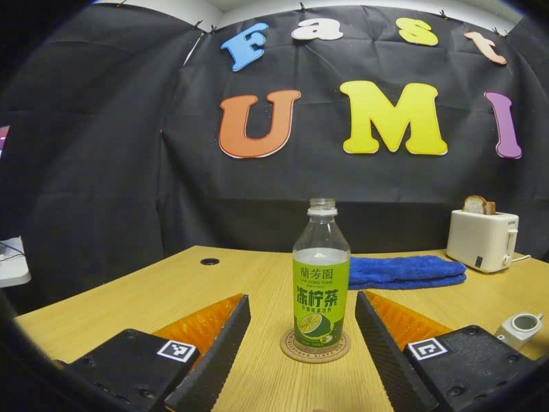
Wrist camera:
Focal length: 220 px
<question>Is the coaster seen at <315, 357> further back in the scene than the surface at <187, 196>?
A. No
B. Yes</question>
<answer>A</answer>
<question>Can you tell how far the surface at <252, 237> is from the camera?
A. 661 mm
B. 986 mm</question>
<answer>A</answer>
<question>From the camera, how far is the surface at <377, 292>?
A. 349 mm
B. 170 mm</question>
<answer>A</answer>
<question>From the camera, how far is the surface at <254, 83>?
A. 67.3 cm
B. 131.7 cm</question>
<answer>A</answer>
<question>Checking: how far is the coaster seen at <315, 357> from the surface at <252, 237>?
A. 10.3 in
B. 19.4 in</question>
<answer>B</answer>
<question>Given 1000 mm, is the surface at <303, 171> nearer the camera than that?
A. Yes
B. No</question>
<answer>A</answer>
